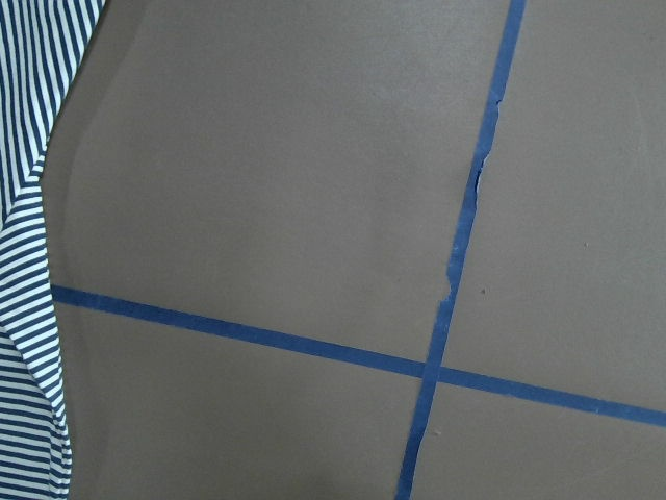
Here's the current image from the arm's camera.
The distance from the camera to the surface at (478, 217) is 12.0 inches.
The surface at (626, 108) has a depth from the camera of 12.3 inches.
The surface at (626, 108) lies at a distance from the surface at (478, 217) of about 4.8 inches.
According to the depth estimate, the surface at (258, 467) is 11.7 inches from the camera.
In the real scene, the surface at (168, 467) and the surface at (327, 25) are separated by 11.3 inches, point to point.
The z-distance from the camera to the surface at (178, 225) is 11.4 inches.
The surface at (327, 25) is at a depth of 11.7 inches.
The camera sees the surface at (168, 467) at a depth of 11.5 inches.
